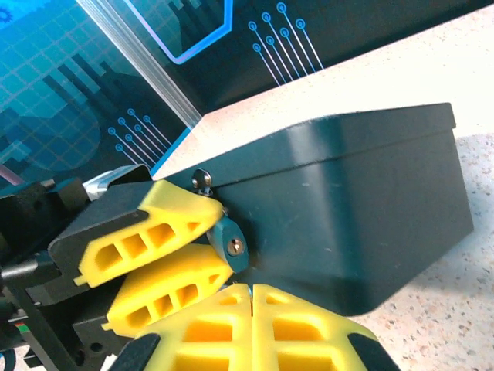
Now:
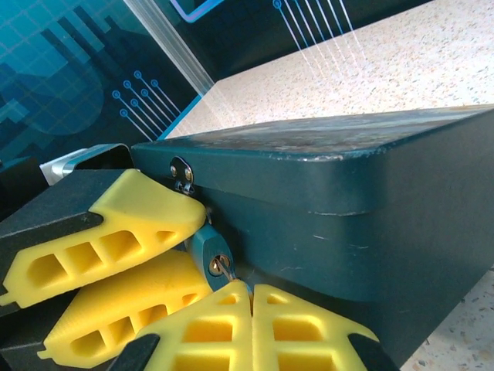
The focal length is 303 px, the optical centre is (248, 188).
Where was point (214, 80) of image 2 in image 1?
[201, 114]
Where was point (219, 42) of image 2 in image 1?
[206, 80]
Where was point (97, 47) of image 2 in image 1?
[94, 89]
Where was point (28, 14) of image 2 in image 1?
[31, 63]
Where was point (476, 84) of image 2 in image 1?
hidden
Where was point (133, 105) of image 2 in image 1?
[127, 140]
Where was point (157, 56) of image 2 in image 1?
[148, 94]
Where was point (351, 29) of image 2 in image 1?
[322, 68]
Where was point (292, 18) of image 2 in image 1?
[271, 60]
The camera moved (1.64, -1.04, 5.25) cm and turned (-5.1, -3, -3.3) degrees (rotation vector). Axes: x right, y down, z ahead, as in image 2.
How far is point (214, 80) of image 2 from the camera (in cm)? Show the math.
Same point in image 1: (201, 114)
Lens distortion: small
Without the rotation = (201, 114) rotated by (5.1, 3, 3.3) degrees = (221, 83)
Parallax in x = 221 − 214 = 7 px, too small to triangulate
Depth by eye ≈ 80.6 cm
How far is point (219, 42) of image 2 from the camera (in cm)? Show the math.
Same point in image 1: (206, 80)
Lens distortion: small
Without the rotation = (206, 80) rotated by (5.1, 3, 3.3) degrees = (228, 47)
Parallax in x = 228 − 219 = 9 px, too small to triangulate
Depth by eye ≈ 68.5 cm
